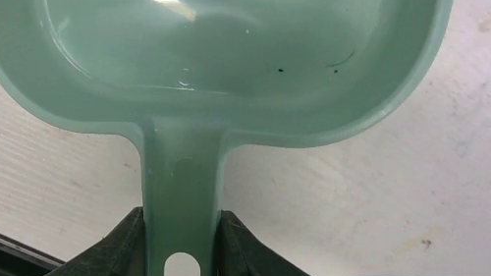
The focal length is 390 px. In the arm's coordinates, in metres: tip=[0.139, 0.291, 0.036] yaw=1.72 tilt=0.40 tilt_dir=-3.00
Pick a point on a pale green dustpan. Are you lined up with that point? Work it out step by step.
Pale green dustpan: at (195, 46)
Where the gripper would land: (182, 217)
Error right in the image ≈ 0.005 m
Error up in the image ≈ 0.059 m
Image right, in the arm's axes = (cos(yaw), sin(yaw)) = (cos(1.72), sin(1.72)) = (-0.149, 0.989)
Image up, in the arm's axes = (-sin(yaw), cos(yaw)) = (-0.989, -0.149)
Move = error right × image right + error up × image up = 0.005 × (-0.149, 0.989) + 0.059 × (-0.989, -0.149) = (-0.059, -0.004) m
Goal = tip + move = (0.139, 0.291) + (-0.059, -0.004) = (0.080, 0.287) m
Distance to move = √((-0.059)² + (-0.004)²) = 0.059 m
Lined up (within 0.02 m)? 0.059 ≥ 0.02, so no
